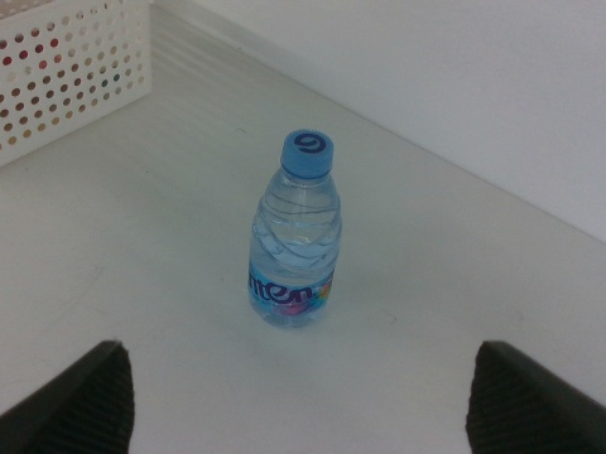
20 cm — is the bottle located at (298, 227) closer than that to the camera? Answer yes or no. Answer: No
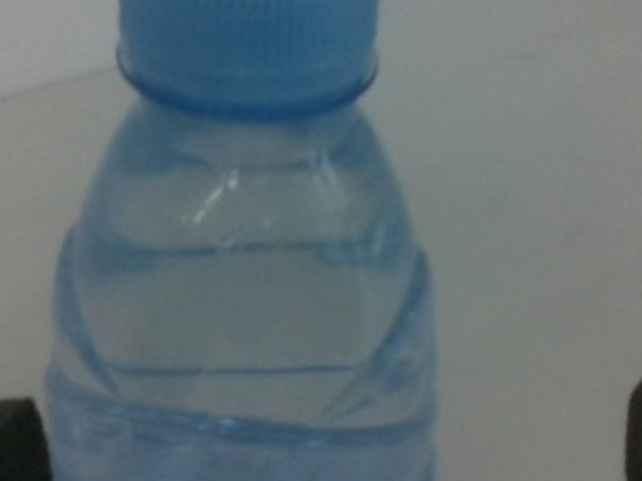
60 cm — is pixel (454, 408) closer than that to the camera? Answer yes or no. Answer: Yes
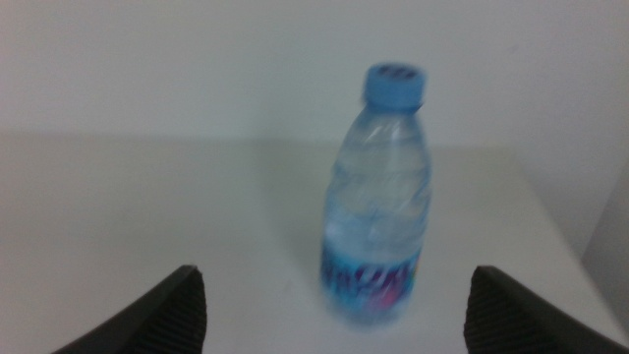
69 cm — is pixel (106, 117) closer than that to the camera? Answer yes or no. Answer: Yes
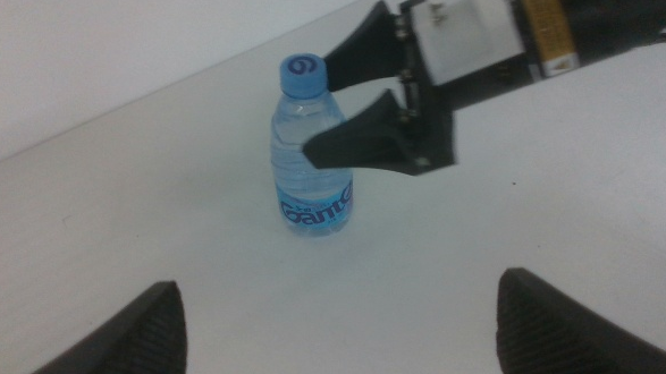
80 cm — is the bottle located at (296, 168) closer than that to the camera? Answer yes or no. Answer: Yes
